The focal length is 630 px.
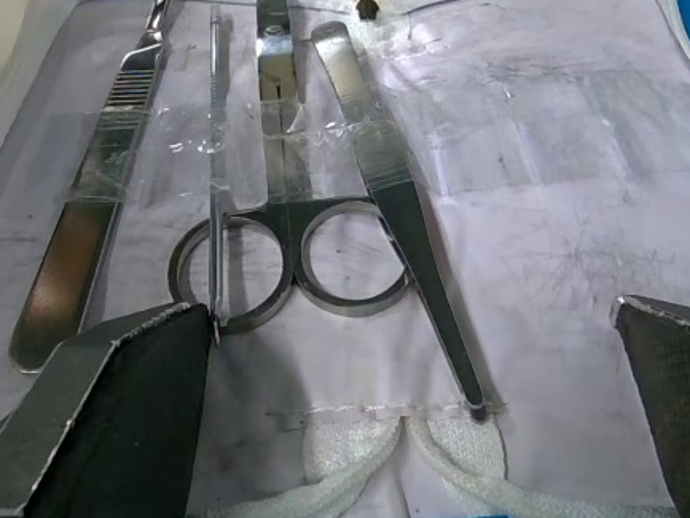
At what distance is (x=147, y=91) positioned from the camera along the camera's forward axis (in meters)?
0.147

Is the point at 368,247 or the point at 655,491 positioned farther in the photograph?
the point at 368,247

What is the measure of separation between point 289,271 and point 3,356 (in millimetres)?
48

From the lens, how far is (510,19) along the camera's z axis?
15.7 centimetres

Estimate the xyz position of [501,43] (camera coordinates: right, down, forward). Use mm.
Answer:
(37, -51, 151)

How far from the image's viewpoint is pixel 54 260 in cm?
11.1

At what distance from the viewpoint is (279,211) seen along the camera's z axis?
0.385 feet

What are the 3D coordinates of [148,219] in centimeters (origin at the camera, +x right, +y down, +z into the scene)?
(-3.7, -0.7, 11.9)

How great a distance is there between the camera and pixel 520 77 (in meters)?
0.141

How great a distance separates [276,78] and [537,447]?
98 mm

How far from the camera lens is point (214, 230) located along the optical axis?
116 millimetres

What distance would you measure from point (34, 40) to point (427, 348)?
148mm

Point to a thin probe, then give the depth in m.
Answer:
(215,158), 0.128 m

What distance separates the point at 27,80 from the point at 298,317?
0.350 feet

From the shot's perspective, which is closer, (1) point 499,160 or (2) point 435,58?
(1) point 499,160

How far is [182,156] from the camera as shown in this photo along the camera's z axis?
130mm

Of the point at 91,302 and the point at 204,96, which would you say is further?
the point at 204,96

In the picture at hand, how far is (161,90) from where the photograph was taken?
147 mm
